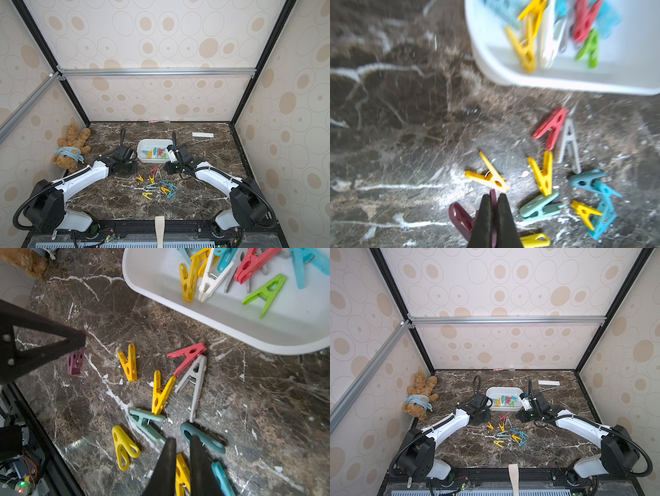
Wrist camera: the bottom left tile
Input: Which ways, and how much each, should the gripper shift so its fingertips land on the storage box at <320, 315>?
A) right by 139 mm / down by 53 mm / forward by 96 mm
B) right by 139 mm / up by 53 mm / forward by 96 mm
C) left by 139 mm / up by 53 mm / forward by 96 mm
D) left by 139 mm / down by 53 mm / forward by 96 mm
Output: B)
